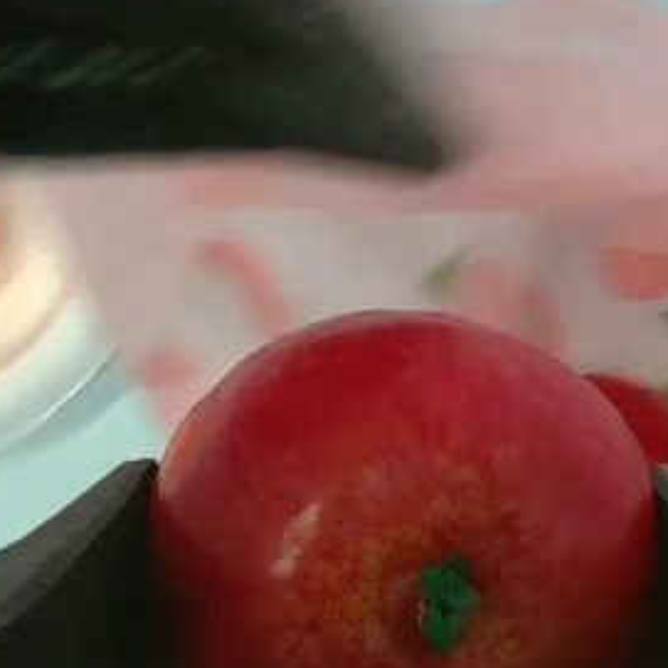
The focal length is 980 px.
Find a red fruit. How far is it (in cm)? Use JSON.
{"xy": [405, 509], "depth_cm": 10.7}
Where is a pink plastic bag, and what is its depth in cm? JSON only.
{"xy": [634, 129], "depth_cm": 46.1}
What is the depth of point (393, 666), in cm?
10.5
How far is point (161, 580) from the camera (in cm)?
12.1
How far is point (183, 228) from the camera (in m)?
0.45
